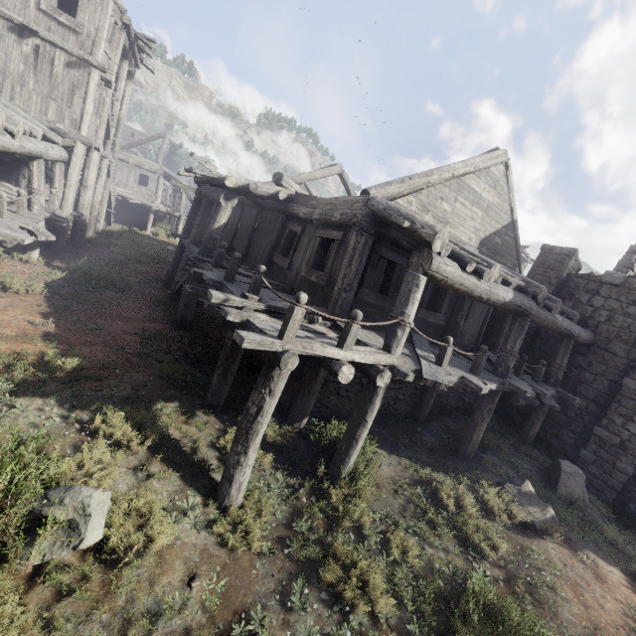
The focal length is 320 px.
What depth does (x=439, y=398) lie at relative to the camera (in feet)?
39.2

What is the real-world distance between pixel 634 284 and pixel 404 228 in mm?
11155

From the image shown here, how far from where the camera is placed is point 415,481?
768cm

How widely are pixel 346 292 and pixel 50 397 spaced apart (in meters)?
6.04

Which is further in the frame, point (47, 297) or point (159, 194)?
point (159, 194)

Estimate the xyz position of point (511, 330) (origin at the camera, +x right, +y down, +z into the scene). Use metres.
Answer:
(5.33, 0.34, 8.77)

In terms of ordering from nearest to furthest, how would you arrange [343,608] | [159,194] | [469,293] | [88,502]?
[88,502]
[343,608]
[469,293]
[159,194]

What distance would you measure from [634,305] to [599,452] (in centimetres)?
547

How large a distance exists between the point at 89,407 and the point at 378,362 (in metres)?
5.07

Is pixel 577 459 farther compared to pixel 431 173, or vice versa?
pixel 577 459

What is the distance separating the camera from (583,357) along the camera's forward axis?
1245 centimetres

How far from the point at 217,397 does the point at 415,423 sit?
682 cm

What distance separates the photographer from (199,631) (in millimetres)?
3600

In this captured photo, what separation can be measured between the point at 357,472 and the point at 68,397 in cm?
552

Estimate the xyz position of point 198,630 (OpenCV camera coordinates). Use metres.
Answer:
(-1.39, 3.62, 3.68)

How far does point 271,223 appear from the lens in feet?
40.2

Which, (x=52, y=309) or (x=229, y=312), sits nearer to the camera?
(x=229, y=312)

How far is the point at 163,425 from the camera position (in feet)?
19.5

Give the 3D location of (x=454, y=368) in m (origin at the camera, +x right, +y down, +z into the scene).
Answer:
(3.37, 1.24, 7.85)

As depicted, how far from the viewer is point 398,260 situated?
28.2ft

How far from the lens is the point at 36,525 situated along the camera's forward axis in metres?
3.53

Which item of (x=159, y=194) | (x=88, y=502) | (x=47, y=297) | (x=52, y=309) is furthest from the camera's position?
(x=159, y=194)

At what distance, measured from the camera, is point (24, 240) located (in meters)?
7.98
